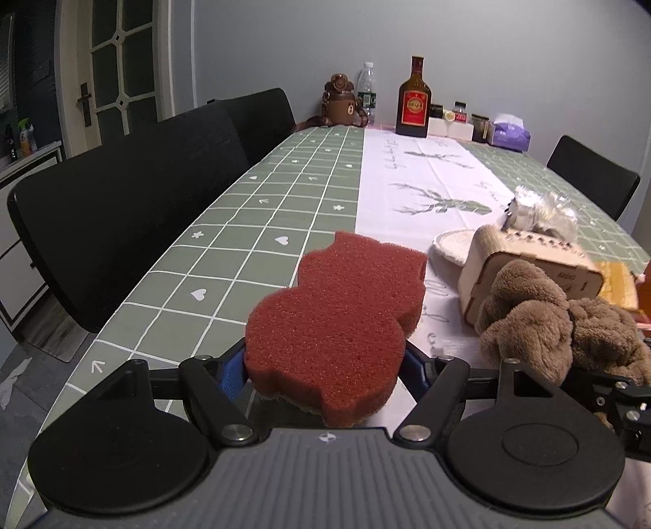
[INFO] line length the green checked cloth seen at <261, 228> to point <477, 477>: 0.323 m
[INFO] estimated depth of point <360, 291>: 0.149 m
[INFO] the green checked cloth seen at <261, 228> depth beyond the red-brown sponge seen at <338, 318>: 0.201 m
[INFO] relative depth point <515, 219> wrt point <477, 477>: 0.304 m
